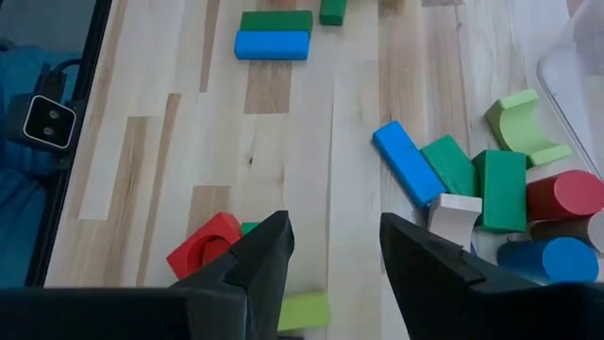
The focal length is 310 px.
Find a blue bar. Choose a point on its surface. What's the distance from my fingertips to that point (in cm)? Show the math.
Where the fingertips would meet: at (337, 223), depth ~ 10.9 cm
Blue bar: at (267, 45), depth ~ 30.8 cm
Ahead = object depth - fingertip depth = 30.8 - 10.9 = 19.9 cm
Right of the fingertips ~ -5.1 cm
Down from the fingertips ~ -14.6 cm
Total distance = sqrt(ahead**2 + right**2 + down**2) = sqrt(19.9**2 + (-5.1)**2 + (-14.6)**2) = 25.2 cm
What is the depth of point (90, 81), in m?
0.346
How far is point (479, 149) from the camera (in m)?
0.266
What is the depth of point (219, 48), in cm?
33.3
